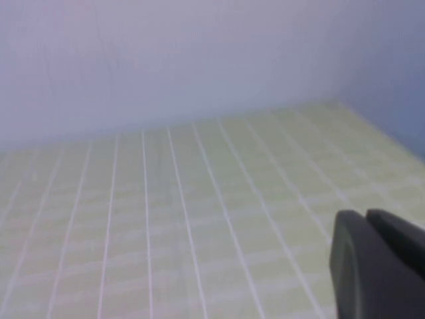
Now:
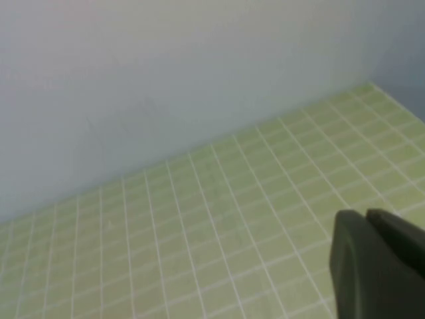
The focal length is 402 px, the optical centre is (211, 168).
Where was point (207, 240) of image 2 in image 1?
[135, 189]
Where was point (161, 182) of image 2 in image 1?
[107, 146]
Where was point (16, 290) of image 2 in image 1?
out of view
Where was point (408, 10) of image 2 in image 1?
[382, 36]
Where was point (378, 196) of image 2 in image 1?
[324, 175]
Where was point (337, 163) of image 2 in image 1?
[290, 150]
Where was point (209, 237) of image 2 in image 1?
[138, 187]
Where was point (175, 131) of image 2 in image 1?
[135, 94]
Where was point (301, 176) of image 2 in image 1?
[250, 155]
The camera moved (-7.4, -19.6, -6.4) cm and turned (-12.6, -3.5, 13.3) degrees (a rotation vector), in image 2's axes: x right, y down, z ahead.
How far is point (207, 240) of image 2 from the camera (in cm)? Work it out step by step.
Match in image 1: (135, 189)
Lens distortion: small
Without the rotation = (135, 189) rotated by (12.6, 3.5, -13.3) degrees = (156, 115)
Shift in y = 115 - 240 = -125 px
Pixels from centre = 115 - 168 = -53 px
Depth = (focal length × move down - pixels from centre × move ahead) / shift = (402 × (-19.6) - (-53) × (-6.4)) / (-125) = (-7879.2 - 339.2) / (-125) = -8218.4 / (-125) = 65.7 cm
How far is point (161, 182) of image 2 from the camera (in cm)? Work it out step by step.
Match in image 1: (107, 146)
Lens distortion: small
Without the rotation = (107, 146) rotated by (12.6, 3.5, -13.3) degrees = (117, 79)
Shift in y = 79 - 182 = -103 px
Pixels from centre = 79 - 168 = -89 px
Depth = (focal length × move down - pixels from centre × move ahead) / shift = (402 × (-19.6) - (-89) × (-6.4)) / (-103) = (-7879.2 - 569.6) / (-103) = -8448.8 / (-103) = 82.0 cm
